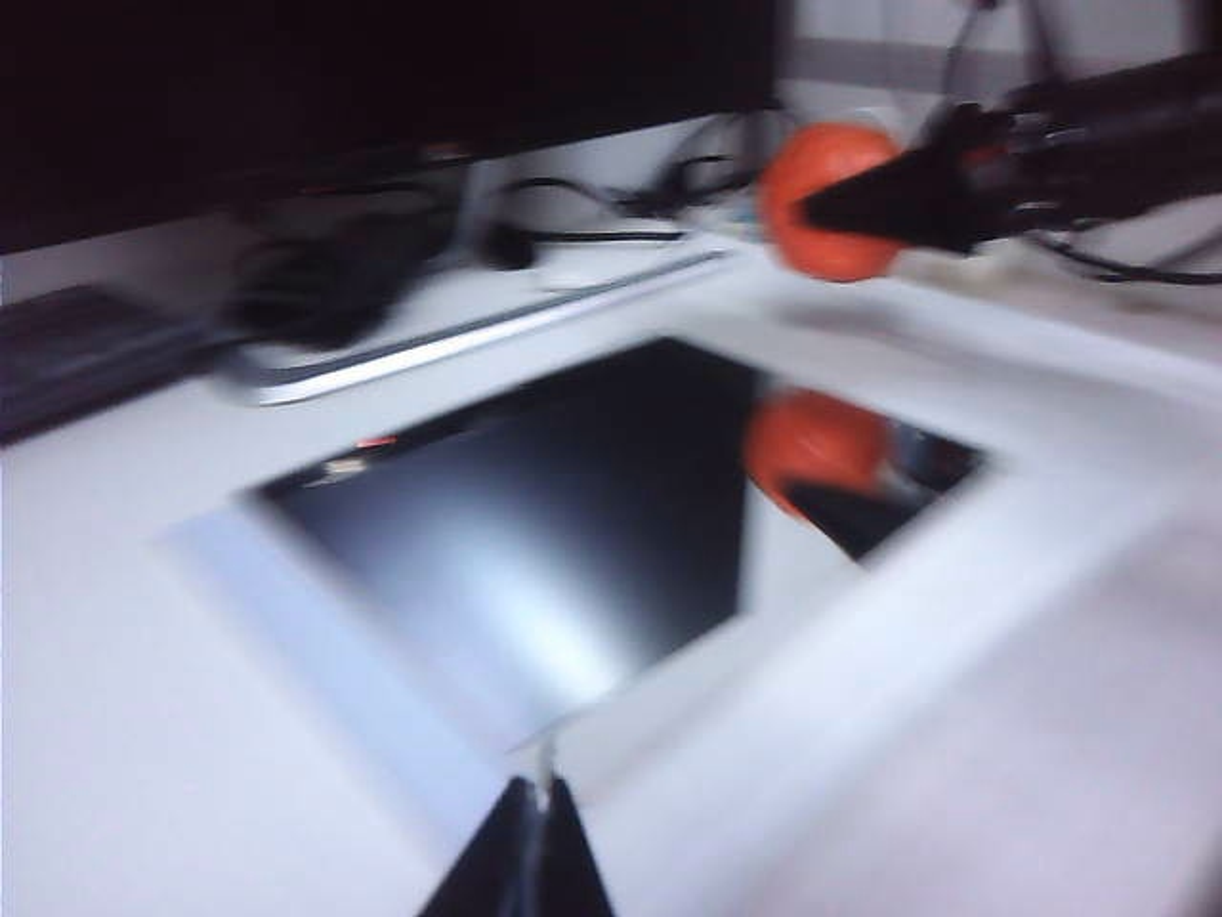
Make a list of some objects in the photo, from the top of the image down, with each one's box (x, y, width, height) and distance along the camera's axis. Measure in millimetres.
black monitor: [0, 0, 775, 254], 355 mm
black cable: [941, 0, 48, 99], 678 mm
black cable: [622, 103, 178, 115], 737 mm
black cable: [231, 237, 92, 40], 521 mm
black keyboard: [0, 287, 206, 156], 392 mm

